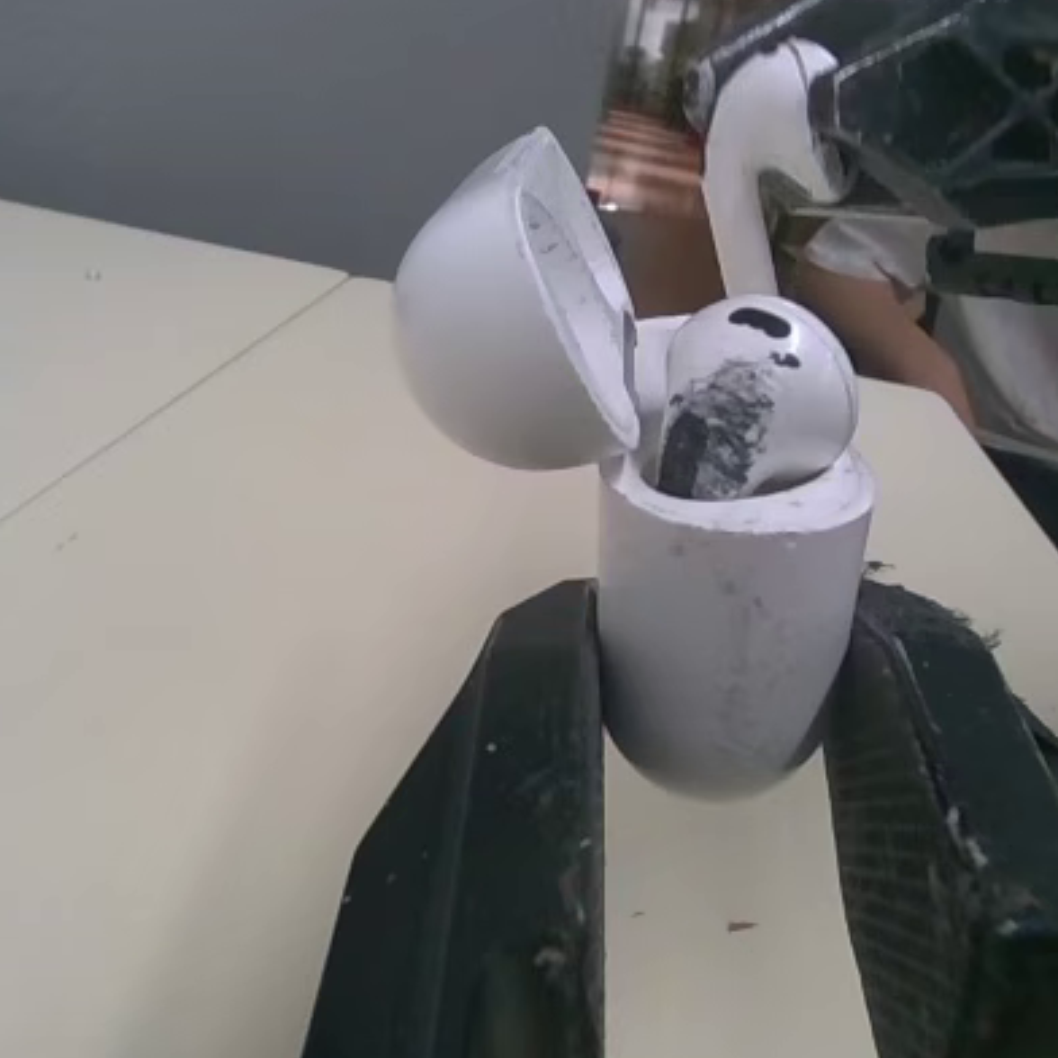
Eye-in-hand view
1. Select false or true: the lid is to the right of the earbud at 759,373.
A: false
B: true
A: false
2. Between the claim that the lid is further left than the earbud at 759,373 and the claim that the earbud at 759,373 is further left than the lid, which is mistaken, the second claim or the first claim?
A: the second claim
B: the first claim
A: the second claim
